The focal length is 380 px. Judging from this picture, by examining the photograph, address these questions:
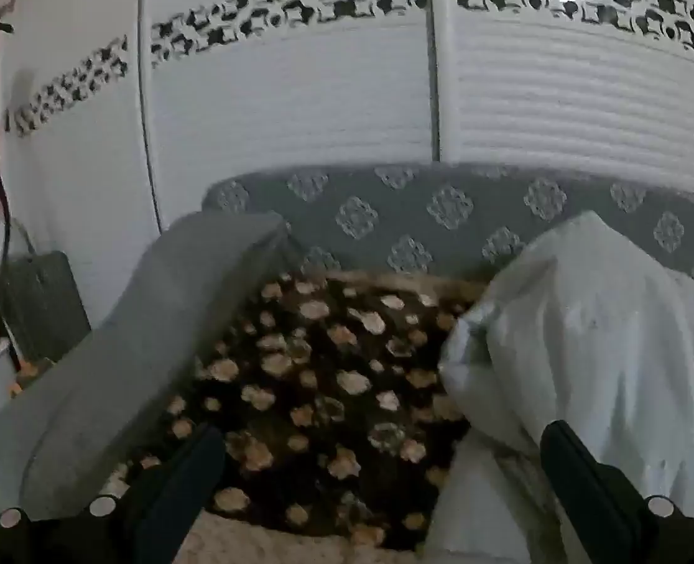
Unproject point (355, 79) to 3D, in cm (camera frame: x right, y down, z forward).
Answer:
(1.2, -51.7, 88.3)

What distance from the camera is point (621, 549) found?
0.05m

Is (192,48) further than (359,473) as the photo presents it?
Yes

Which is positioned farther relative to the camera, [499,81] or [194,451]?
[499,81]

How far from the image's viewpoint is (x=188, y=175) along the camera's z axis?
1.08 metres

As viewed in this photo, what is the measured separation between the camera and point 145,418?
37.5 centimetres

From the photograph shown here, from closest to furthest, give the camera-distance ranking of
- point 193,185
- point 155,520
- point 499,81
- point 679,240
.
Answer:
point 155,520
point 679,240
point 499,81
point 193,185

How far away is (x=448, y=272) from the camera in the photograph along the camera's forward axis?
66.9cm

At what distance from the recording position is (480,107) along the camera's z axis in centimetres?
83.0

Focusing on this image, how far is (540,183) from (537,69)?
41.1 cm

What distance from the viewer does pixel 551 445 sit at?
9.3cm

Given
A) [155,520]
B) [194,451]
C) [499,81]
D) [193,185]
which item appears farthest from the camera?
[193,185]

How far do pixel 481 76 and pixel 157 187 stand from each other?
99.8 cm

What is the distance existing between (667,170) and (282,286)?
90.7cm

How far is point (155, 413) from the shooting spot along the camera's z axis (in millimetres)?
391

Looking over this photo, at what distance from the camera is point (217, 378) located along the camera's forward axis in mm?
461

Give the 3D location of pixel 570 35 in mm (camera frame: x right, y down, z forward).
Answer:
(518, -625, 677)

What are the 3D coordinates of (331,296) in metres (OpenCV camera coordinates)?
(-0.024, 0.023, 0.611)

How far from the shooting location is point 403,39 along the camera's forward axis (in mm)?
817

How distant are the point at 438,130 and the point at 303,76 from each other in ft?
1.24

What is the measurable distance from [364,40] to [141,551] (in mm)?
1033

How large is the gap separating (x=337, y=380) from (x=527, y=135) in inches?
29.27

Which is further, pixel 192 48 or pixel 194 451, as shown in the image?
pixel 192 48
